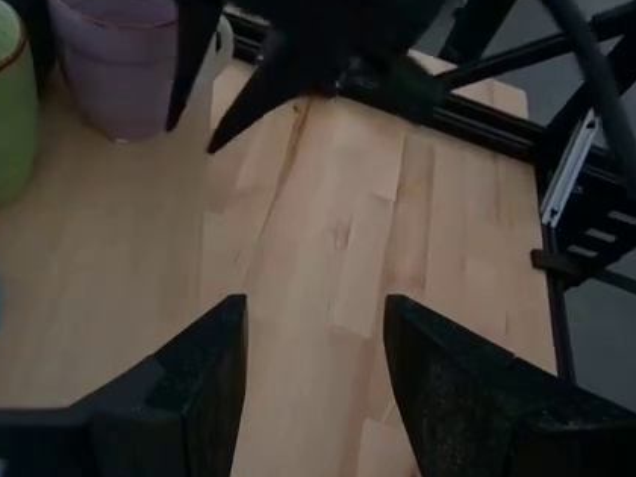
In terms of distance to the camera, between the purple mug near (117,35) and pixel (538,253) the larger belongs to pixel (538,253).
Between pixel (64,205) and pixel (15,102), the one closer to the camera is pixel (15,102).
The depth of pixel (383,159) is 63 centimeters.
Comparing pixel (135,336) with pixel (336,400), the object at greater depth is pixel (336,400).
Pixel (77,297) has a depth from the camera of 26 centimeters.
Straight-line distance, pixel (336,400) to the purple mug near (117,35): 33 centimeters.
